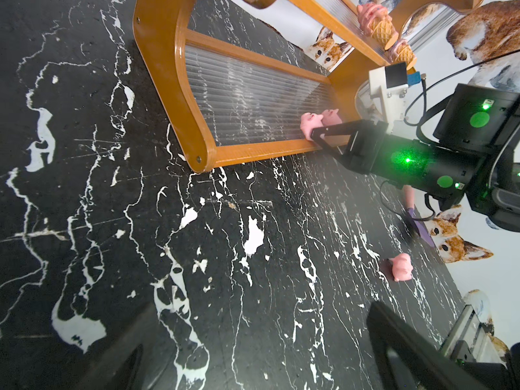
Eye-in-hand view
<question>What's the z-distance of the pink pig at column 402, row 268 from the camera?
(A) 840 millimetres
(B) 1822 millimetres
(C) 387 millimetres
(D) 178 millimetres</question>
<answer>C</answer>
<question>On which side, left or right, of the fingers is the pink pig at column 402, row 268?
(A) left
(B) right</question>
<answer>B</answer>
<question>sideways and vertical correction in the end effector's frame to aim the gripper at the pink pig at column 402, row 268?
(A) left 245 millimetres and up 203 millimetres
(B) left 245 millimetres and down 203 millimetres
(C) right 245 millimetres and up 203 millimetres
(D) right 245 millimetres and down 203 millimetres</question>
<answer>D</answer>
